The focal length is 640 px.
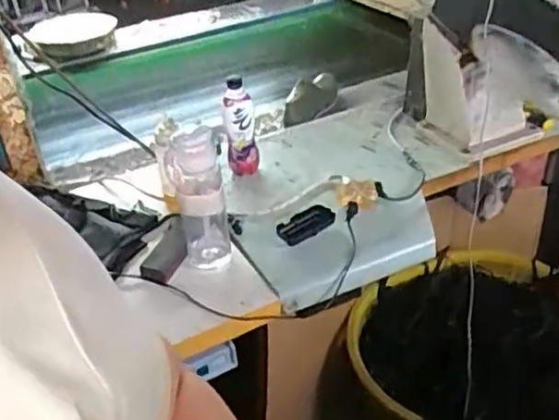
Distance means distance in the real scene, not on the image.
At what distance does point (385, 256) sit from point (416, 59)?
0.630 metres

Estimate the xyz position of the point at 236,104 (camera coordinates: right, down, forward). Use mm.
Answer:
(-89, -222, 1339)

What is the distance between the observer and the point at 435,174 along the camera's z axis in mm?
1405

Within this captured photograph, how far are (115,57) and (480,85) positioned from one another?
1854 mm

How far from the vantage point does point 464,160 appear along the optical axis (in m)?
1.380

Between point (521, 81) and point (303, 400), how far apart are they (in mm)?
1112

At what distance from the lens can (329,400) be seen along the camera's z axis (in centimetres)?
188.2

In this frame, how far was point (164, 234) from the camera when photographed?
1.230 metres

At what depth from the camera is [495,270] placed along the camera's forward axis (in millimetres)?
1845

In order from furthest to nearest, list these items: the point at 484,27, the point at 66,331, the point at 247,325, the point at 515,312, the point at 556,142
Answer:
the point at 515,312, the point at 556,142, the point at 484,27, the point at 247,325, the point at 66,331

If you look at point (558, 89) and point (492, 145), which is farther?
point (492, 145)

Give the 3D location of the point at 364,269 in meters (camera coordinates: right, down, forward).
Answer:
(0.152, 0.107, 1.153)

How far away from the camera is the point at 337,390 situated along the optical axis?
1.867 meters

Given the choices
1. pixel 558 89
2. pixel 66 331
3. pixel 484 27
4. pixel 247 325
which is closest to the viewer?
pixel 66 331

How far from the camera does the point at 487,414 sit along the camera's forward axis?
1689 mm

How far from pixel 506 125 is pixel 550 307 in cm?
56.4

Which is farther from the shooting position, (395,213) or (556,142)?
(556,142)

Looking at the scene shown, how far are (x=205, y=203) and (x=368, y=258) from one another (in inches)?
12.16

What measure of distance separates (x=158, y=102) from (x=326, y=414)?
1.160 meters

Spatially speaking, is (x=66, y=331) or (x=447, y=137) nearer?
(x=66, y=331)

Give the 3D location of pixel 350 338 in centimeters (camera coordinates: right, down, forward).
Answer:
(18.8, 34.0, 170.3)

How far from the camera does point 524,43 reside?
49.50 inches

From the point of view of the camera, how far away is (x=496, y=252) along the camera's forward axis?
1.841 metres
